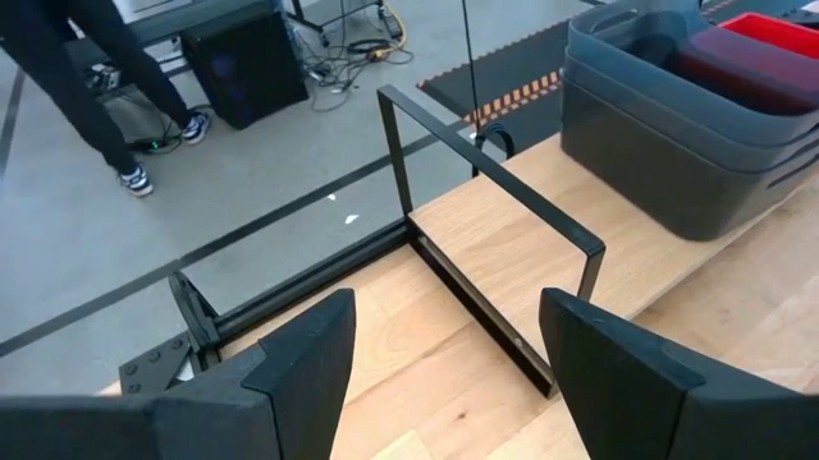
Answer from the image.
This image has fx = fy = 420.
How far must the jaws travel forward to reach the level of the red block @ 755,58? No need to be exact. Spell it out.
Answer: Twenty-eight centimetres.
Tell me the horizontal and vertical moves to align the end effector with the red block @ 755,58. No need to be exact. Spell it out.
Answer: Right twenty-eight centimetres, up eight centimetres.
